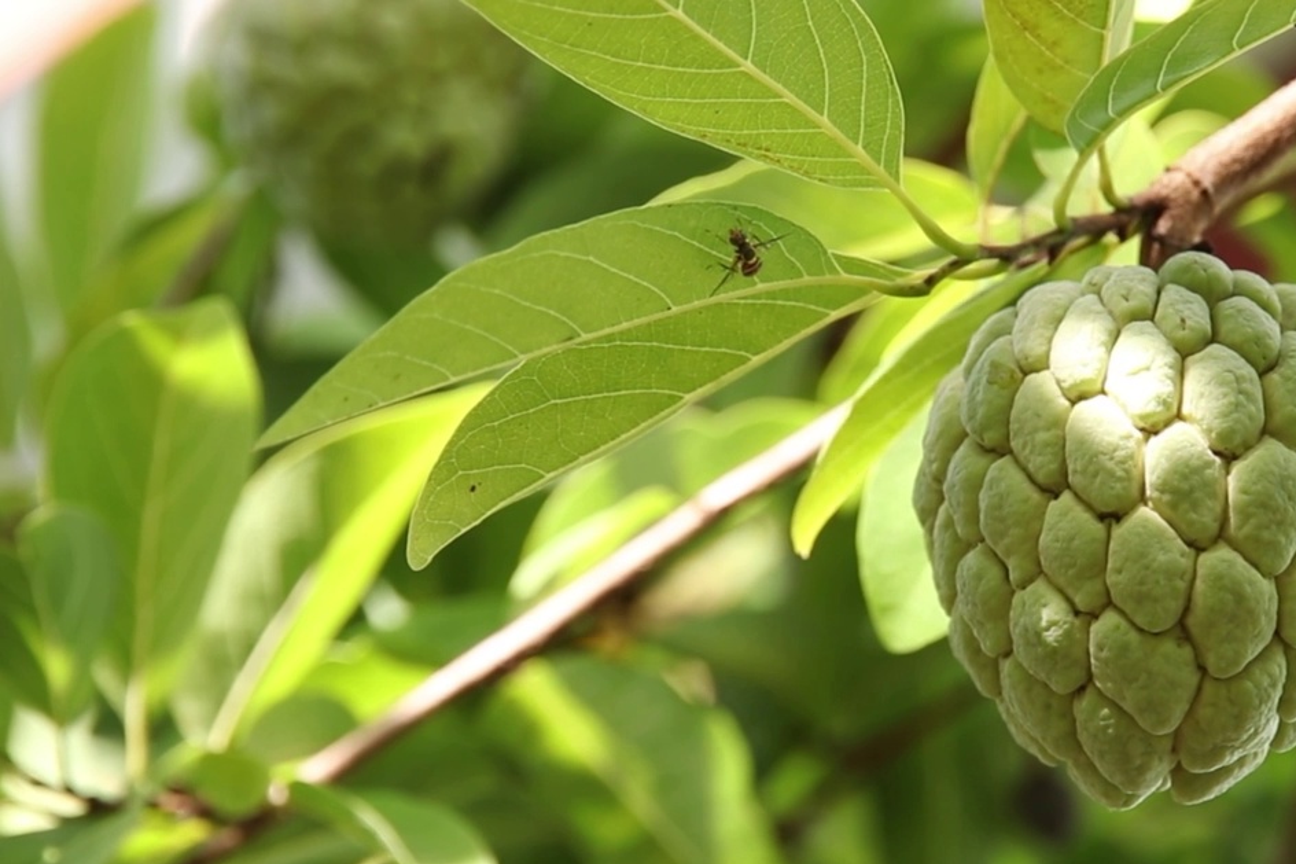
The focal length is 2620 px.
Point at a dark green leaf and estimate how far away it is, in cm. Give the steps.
Location: (155, 458)
Edges: (148, 662), (162, 313)
Span in the image = √((162 − 148)² + (662 − 313)²) = 349 px
Real span ≈ 7.1 cm
Distance from the camera = focal length × real span / span in the image = 2620 × 7.1 / 349 = 53.3 cm
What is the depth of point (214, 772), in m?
0.48
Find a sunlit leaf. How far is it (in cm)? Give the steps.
Location: (615, 356)
Edges: (288, 414), (816, 245)
Span in the image = √((816 − 288)² + (414 − 245)²) = 554 px
Real span ≈ 8.0 cm
Distance from the camera = focal length × real span / span in the image = 2620 × 8.0 / 554 = 37.8 cm
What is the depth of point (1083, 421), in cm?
36.2
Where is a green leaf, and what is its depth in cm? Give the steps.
Location: (578, 302)
Edges: (262, 440), (864, 267)
Span in the image = √((864 − 262)² + (440 − 267)²) = 626 px
Real span ≈ 9.1 cm
Distance from the camera = focal length × real span / span in the image = 2620 × 9.1 / 626 = 38.1 cm
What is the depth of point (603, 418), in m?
0.38
